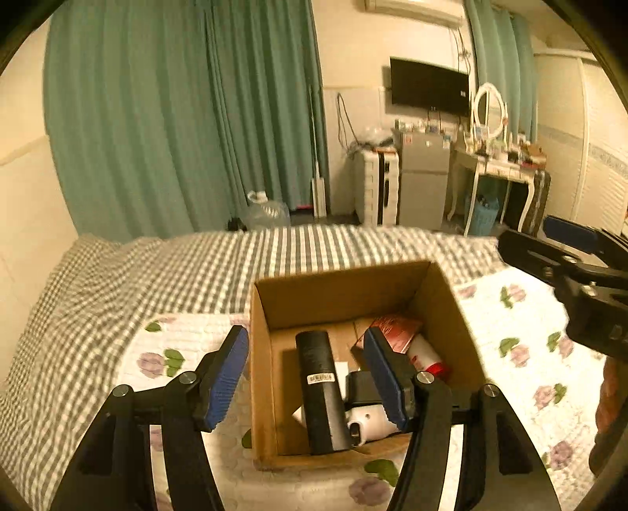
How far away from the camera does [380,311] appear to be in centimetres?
32.9

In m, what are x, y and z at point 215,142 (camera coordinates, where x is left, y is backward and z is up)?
(0.765, -1.780, 1.087)

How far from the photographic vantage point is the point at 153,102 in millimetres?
916

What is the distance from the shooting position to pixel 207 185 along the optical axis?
1.673 metres

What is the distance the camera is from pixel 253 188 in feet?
7.061

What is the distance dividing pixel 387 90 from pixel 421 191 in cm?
89.6

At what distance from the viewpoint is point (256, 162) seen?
6.580 ft

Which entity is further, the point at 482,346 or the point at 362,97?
the point at 362,97

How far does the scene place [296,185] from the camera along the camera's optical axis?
2.123 m

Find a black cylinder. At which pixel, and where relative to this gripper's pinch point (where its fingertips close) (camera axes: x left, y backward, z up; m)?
(320, 388), offset (-0.017, -0.095, -0.087)

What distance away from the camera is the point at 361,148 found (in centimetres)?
160.5

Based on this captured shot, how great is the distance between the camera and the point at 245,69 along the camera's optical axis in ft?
4.877

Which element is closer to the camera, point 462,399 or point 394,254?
point 462,399

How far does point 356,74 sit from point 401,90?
384mm

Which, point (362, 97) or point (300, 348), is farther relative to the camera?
point (362, 97)

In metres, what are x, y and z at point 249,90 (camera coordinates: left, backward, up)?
(0.467, -1.613, 1.528)

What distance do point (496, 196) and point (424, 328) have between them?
2300 mm

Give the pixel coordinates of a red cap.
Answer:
(439, 371)

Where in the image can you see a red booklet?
[397, 328]

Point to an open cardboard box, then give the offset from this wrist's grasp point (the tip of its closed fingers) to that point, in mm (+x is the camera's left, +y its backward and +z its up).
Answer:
[334,286], offset (-34, -145, 15)

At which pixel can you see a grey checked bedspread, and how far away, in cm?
[156,267], 45.0 cm

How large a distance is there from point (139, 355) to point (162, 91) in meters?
1.494
